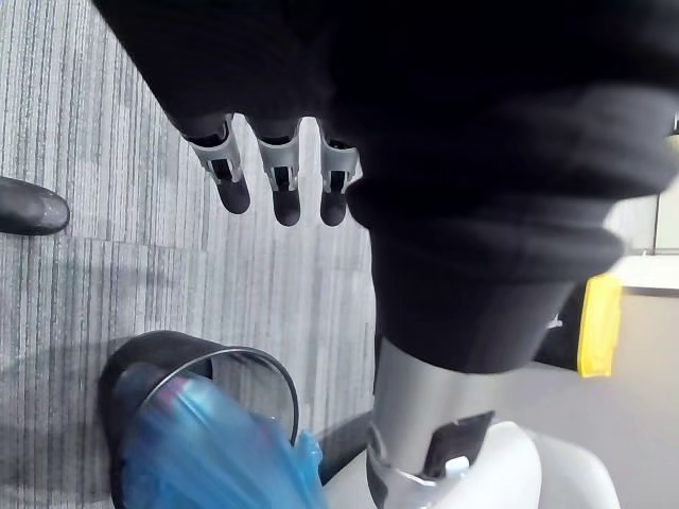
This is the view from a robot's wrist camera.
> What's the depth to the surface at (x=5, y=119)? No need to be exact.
16 inches.
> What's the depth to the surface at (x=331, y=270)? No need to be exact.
31 inches.
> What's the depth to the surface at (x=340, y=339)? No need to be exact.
32 inches.
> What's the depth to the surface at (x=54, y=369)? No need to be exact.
17 inches.
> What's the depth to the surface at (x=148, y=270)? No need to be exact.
20 inches.
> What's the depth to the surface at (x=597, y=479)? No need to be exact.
30 inches.
